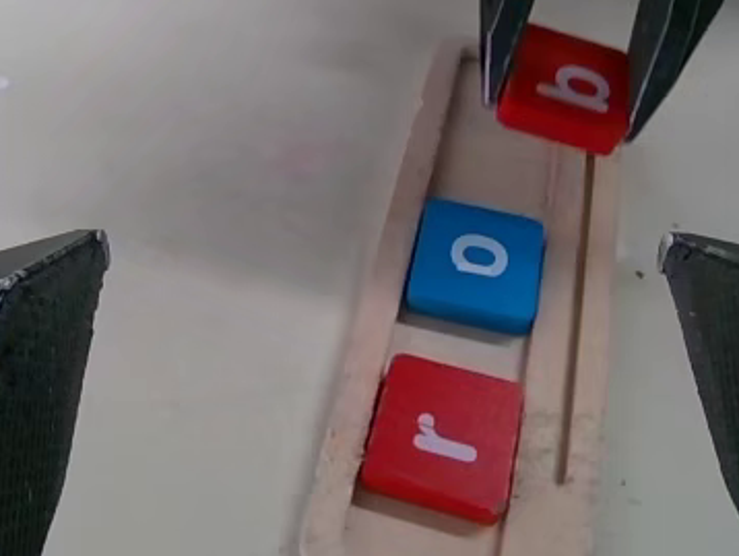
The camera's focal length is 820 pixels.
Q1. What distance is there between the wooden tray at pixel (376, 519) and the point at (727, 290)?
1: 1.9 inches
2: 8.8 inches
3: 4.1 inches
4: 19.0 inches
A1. 3: 4.1 inches

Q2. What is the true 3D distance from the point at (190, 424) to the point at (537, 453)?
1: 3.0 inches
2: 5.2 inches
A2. 1: 3.0 inches

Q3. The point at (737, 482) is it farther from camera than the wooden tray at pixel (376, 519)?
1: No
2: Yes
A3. 1: No

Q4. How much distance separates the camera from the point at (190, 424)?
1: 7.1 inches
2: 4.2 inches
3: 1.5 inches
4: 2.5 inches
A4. 1: 7.1 inches

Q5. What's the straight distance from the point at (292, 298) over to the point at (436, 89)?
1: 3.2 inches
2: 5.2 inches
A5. 1: 3.2 inches

